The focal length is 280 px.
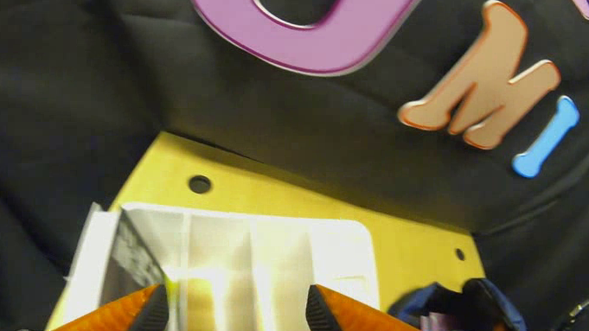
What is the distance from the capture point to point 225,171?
27.10 inches

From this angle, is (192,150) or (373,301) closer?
(373,301)

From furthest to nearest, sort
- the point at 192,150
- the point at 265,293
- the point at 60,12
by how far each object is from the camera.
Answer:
the point at 192,150 > the point at 265,293 > the point at 60,12

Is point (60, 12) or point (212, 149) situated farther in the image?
point (212, 149)

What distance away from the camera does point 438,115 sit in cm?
46.4

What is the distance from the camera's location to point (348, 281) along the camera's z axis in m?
0.364

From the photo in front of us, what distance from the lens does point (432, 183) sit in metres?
0.643

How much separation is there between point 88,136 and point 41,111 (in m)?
0.147

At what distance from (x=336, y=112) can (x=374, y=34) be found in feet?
0.647

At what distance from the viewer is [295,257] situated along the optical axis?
0.418 metres

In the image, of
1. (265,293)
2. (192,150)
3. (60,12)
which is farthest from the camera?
(192,150)

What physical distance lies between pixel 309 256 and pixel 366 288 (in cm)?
10.6

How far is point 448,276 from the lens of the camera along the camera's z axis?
2.235 feet

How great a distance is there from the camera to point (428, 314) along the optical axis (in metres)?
0.541

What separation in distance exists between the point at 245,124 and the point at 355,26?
1.078ft

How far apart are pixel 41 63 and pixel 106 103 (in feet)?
0.637

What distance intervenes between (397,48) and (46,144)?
70.1cm

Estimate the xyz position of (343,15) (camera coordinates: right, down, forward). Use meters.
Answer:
(0.075, -0.223, 0.313)

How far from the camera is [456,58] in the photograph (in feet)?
1.198

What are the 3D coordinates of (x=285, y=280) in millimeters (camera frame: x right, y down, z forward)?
(-8, 226, 444)

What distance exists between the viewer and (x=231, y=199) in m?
0.632

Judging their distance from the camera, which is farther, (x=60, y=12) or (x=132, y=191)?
(x=132, y=191)

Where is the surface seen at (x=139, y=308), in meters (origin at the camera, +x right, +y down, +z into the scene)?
(-0.074, 0.083, 0.105)
